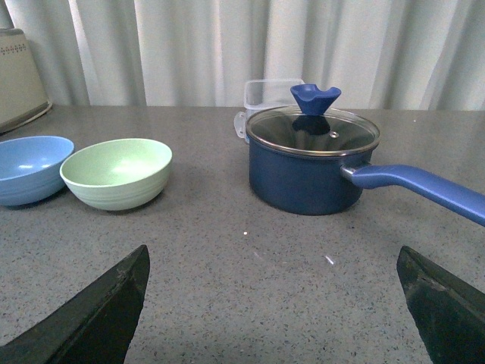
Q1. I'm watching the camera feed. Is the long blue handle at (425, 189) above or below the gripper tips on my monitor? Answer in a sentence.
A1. The long blue handle at (425, 189) appears above the gripper tips in the frame.

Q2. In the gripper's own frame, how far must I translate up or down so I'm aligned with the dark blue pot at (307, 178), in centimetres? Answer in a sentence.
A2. Move 9.5cm down.

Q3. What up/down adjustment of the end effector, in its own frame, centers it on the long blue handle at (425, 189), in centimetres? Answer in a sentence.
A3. You'd move 6.5cm down.

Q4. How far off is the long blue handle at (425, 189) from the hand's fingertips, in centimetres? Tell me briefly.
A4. 22.3cm from the fingertips.

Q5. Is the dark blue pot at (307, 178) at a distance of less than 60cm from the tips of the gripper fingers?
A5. Yes.

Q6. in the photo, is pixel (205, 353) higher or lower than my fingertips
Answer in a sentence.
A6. Pixel (205, 353) is lower in the photo.

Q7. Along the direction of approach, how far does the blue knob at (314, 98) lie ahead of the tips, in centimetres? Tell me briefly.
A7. 30.9cm ahead.

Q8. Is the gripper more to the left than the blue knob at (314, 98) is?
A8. Yes.

